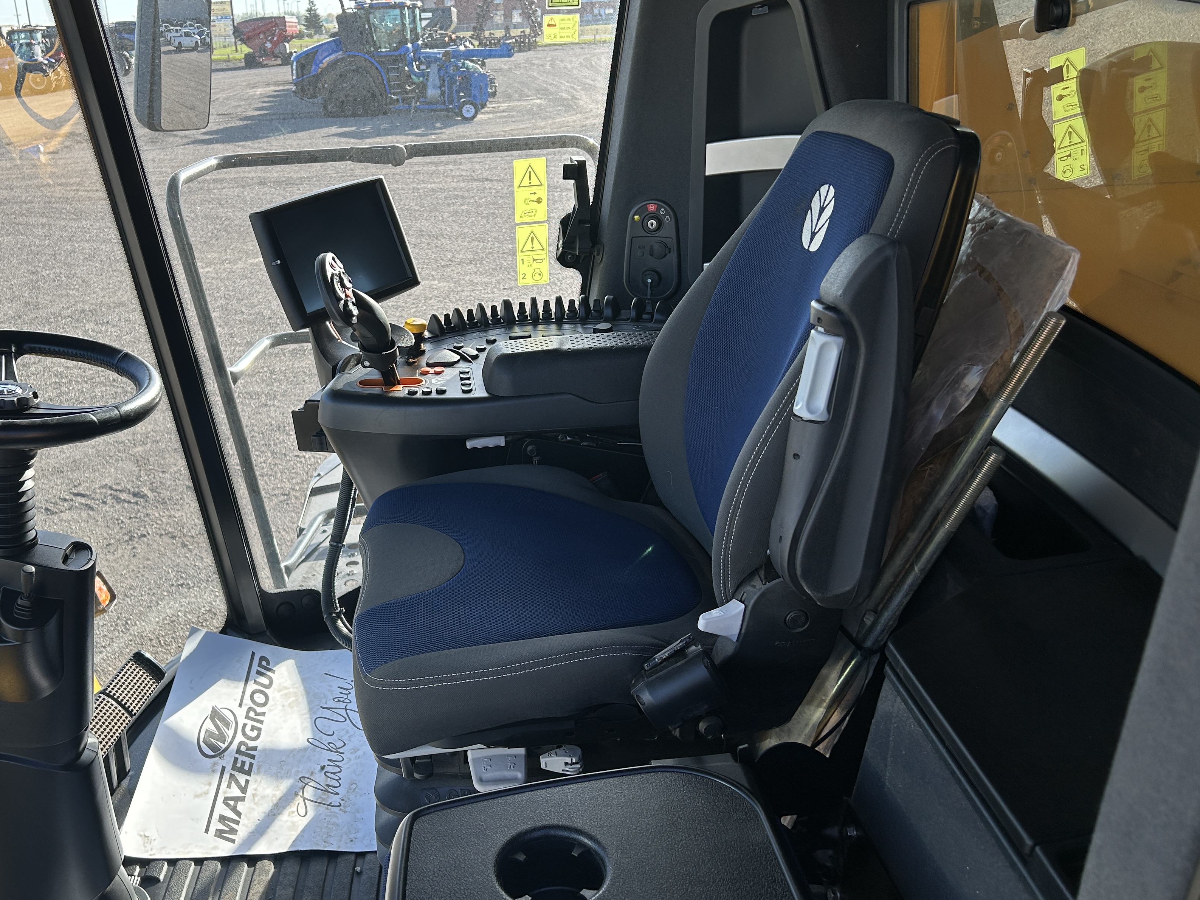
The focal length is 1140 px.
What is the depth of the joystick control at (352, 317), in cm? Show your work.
Opposite edges: (315, 262), (396, 363)
Actual size ≈ 20.1 cm
Apparent size = √((396 - 315)² + (363 - 262)²) = 129 px
Depth = focal length × actual size / apparent size = 1140 × 20.1 / 129 = 177.6 cm
